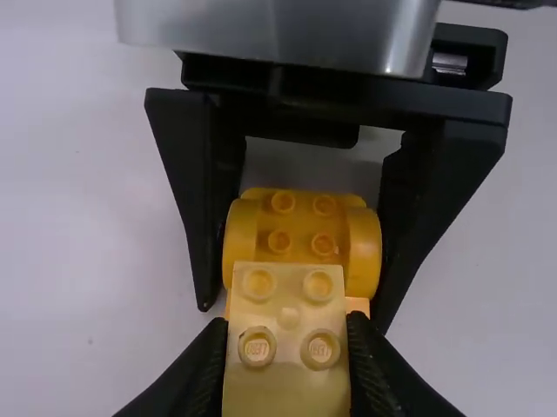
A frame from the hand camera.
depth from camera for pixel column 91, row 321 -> ~13.4 centimeters
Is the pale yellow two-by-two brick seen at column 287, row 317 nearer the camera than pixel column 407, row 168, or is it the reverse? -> the pale yellow two-by-two brick seen at column 287, row 317
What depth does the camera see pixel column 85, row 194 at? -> ~15.6 centimeters
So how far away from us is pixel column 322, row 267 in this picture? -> ~9.9 centimeters
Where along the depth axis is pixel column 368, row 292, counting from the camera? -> ~12.0 centimeters
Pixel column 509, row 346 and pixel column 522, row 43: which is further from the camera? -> pixel column 522, row 43
